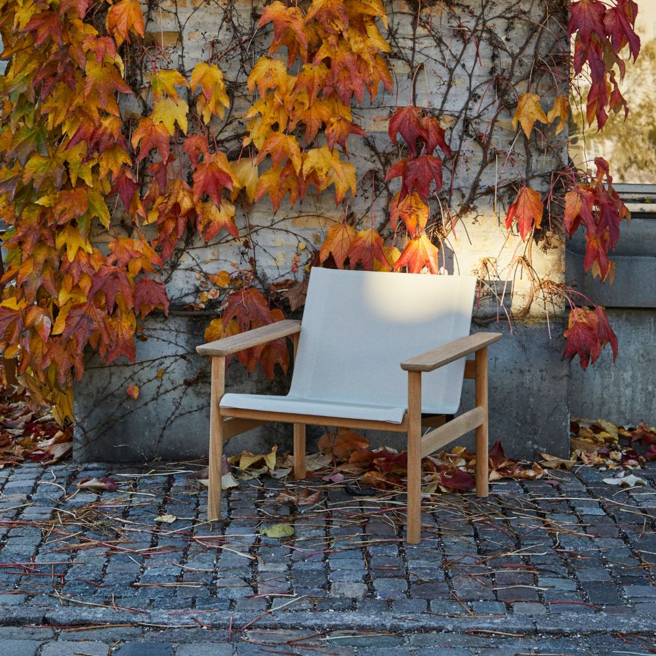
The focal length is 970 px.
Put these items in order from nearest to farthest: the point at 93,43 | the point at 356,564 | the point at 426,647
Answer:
the point at 426,647 < the point at 356,564 < the point at 93,43

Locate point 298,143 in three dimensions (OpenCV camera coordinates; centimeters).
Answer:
(-12, -76, 402)

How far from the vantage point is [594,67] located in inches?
147

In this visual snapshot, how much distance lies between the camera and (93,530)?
3297mm

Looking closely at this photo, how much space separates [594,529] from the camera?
130 inches

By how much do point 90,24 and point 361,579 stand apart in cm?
242

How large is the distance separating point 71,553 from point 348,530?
90 cm

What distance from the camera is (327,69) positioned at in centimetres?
380

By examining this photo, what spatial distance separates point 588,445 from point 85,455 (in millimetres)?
2154

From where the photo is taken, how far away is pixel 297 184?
3920mm

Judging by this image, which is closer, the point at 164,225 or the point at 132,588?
the point at 132,588

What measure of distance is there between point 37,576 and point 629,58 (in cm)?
329

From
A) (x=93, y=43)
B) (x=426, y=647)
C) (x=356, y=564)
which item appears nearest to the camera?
(x=426, y=647)

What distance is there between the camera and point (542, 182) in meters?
3.97

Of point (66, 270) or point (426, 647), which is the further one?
point (66, 270)

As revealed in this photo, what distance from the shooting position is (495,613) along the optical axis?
8.61 feet

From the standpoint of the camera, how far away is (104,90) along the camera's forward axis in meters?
3.75

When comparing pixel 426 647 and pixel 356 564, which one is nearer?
pixel 426 647

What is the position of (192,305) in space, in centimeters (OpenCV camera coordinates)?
(-57, -9, 407)

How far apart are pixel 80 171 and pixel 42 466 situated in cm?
123

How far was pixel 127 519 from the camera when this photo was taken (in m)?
3.42

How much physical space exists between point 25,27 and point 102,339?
4.03 feet

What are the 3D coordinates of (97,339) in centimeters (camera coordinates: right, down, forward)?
(-94, 5, 398)
